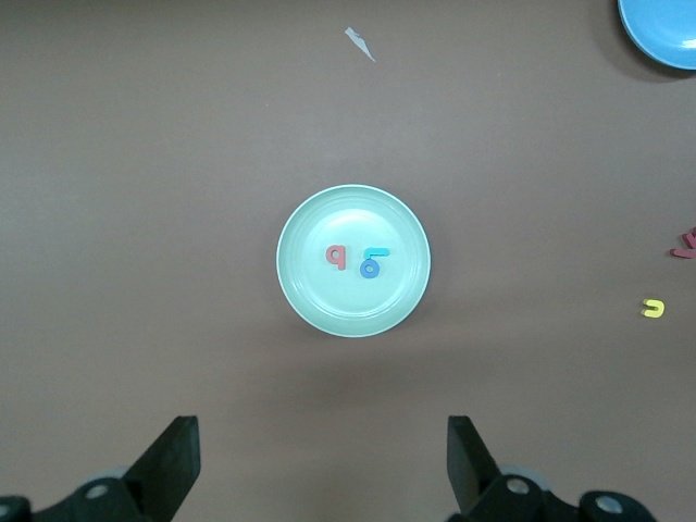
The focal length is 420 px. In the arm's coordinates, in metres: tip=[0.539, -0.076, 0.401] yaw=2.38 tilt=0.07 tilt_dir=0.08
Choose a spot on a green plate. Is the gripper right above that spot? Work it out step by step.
Green plate: at (353, 252)
Where the gripper would land: (357, 270)
Gap right in the image ≈ -0.005 m
Gap up in the image ≈ 0.024 m
Image right, in the arm's axes = (cos(yaw), sin(yaw)) = (cos(2.38), sin(2.38)) = (-0.724, 0.690)
Image up, in the arm's axes = (-sin(yaw), cos(yaw)) = (-0.690, -0.724)
Move = gap right · image right + gap up · image up = -0.005 · (-0.724, 0.690) + 0.024 · (-0.690, -0.724) = (-0.013, -0.021) m
New position = tip + move = (0.539, -0.076) + (-0.013, -0.021) = (0.526, -0.097) m
Distance to move = √((-0.013)² + (-0.021)²) = 0.025 m
Lined up (within 0.02 m)? 0.025 ≥ 0.02, so no
